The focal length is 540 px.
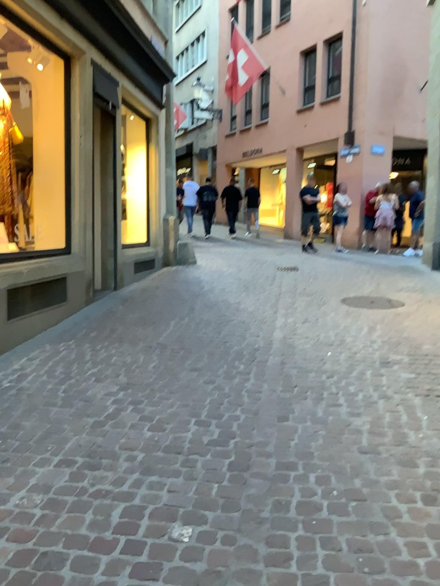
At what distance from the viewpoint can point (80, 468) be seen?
2.41m

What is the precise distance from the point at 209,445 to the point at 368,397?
1116 mm

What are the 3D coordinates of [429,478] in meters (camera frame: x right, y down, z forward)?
(0.90, 0.80, 2.32)

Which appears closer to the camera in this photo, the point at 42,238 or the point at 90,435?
the point at 90,435

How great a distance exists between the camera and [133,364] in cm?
383

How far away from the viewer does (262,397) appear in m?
3.28

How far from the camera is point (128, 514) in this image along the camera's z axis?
2.09 metres

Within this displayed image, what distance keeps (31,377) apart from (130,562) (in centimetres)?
196

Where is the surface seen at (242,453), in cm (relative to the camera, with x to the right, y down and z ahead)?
(11, 76, 258)

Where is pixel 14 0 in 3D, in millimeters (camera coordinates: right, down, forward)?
(-1518, -2160, 3962)

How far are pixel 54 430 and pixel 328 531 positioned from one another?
148 centimetres

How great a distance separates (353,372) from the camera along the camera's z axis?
368 cm

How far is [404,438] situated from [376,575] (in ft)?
3.44

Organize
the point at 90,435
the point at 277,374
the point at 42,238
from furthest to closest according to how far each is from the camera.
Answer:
the point at 42,238 → the point at 277,374 → the point at 90,435

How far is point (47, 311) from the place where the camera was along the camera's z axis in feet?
15.7

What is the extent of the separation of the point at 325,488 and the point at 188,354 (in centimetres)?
199

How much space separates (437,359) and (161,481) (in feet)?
8.01

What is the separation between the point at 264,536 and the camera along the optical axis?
1.96 meters

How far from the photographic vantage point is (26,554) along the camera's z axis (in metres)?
1.86

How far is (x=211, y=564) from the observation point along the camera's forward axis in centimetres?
183

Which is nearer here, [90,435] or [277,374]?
[90,435]

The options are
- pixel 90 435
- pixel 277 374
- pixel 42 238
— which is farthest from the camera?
pixel 42 238
